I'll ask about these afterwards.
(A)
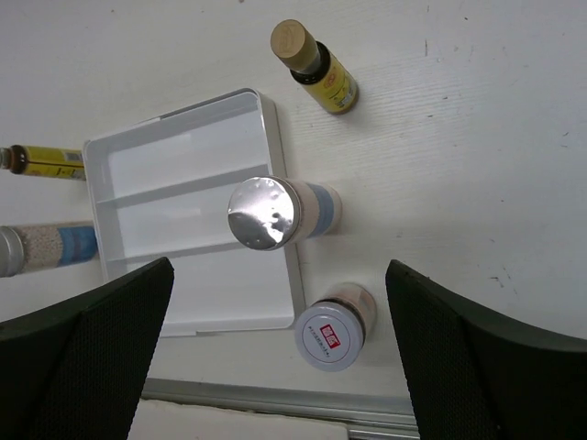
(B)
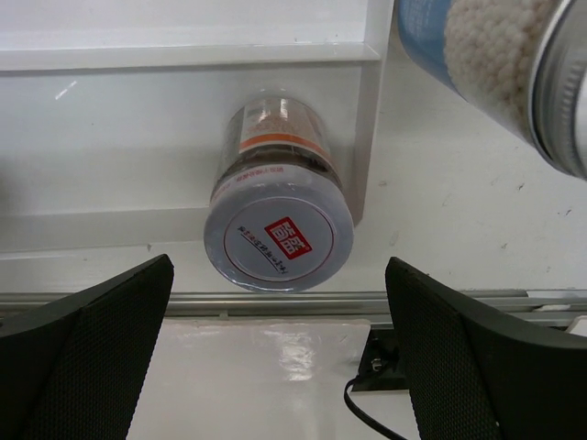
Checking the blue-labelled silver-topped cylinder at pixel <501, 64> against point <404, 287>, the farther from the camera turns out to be point <404, 287>.
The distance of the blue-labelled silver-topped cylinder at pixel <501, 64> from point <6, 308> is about 38 cm.
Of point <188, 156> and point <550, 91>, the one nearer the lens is point <550, 91>.
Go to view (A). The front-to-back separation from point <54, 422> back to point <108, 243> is 41 cm.
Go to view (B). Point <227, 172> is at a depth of 15 cm.
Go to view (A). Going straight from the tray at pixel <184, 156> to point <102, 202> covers 14 cm.
